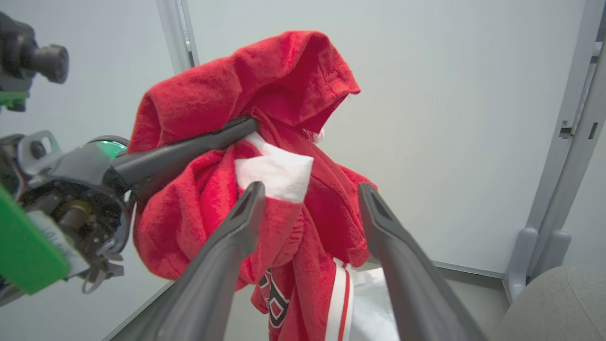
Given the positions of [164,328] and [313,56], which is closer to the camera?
[164,328]

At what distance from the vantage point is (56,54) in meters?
0.11

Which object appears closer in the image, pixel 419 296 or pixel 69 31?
pixel 419 296

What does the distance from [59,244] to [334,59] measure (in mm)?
161

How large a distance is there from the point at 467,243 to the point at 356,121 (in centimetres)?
45.6

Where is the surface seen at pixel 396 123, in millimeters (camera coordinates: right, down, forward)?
(240, -117, 595)

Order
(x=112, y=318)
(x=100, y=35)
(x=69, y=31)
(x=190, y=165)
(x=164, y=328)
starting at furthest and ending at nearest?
(x=112, y=318) → (x=100, y=35) → (x=69, y=31) → (x=190, y=165) → (x=164, y=328)

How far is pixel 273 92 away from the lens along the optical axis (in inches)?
5.77

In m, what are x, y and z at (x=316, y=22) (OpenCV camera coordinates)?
(0.034, -0.361, 0.570)

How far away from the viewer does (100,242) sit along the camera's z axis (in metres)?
0.12

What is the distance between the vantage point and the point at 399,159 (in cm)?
62.7

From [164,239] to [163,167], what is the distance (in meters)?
0.04

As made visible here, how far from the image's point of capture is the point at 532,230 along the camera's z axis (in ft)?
1.80

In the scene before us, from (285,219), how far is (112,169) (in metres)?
0.10

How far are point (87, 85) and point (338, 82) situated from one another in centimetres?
60.5

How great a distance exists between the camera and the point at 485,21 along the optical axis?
1.469 feet

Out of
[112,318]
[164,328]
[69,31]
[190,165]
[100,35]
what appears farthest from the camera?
[112,318]

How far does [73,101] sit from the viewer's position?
1.516ft

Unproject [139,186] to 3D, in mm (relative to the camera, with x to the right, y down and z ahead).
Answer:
(-89, 9, 127)

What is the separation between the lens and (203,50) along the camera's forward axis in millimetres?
732

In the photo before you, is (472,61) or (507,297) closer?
(472,61)

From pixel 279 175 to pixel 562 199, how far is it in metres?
0.73

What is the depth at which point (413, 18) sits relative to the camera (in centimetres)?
49.2
